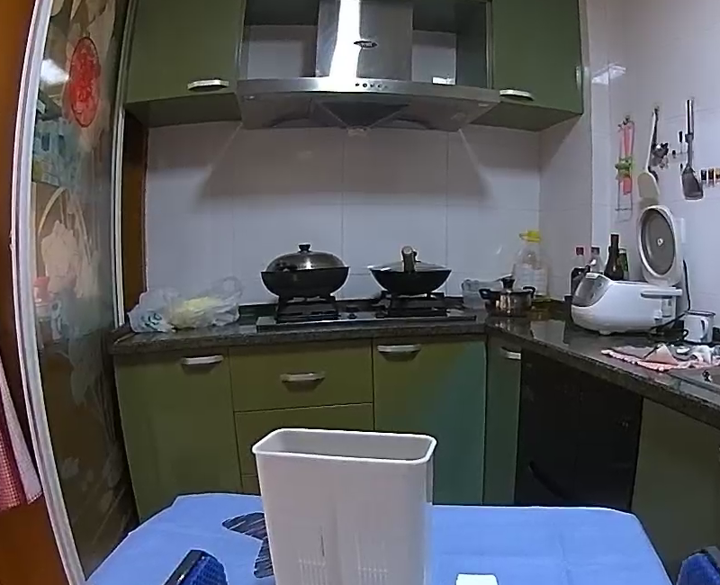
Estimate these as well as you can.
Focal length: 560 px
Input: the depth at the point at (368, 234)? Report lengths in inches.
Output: Roughly 93.1 inches.
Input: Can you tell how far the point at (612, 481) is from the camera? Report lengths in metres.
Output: Close to 1.091 metres.
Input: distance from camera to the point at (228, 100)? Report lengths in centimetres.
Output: That's 196.0 centimetres.
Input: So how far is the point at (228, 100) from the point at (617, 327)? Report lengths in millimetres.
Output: They're about 1563 millimetres apart.
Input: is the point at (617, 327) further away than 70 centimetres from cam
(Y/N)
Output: Y.
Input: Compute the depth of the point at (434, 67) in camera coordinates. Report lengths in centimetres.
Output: It's about 238.4 centimetres away.
